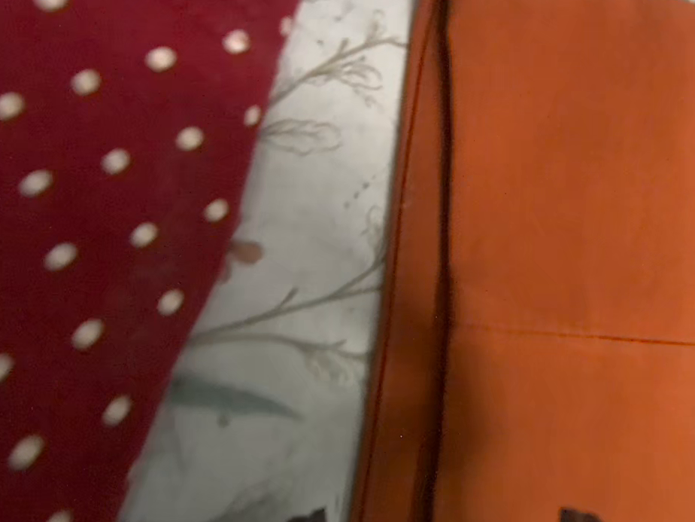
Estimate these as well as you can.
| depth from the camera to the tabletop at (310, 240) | 11.4 centimetres |
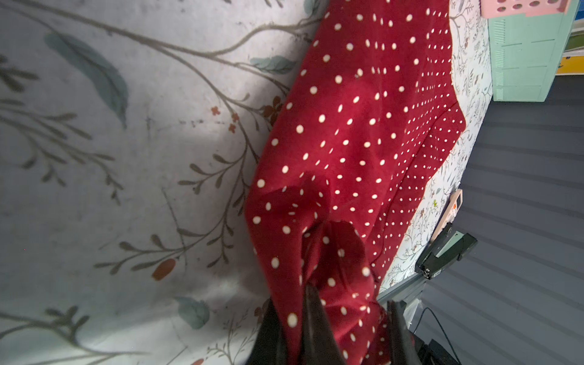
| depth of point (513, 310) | 47.3 centimetres |
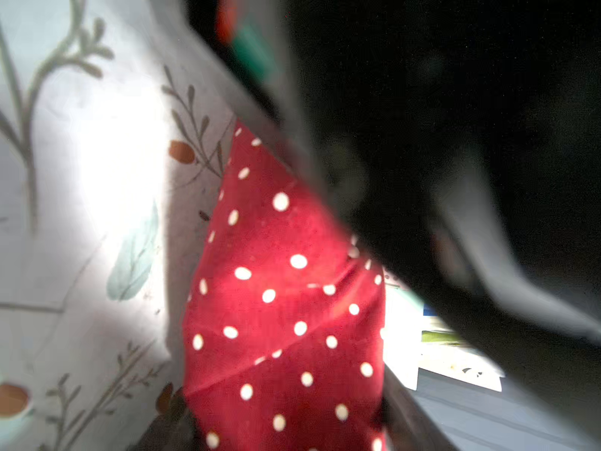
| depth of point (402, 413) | 6.4 centimetres |
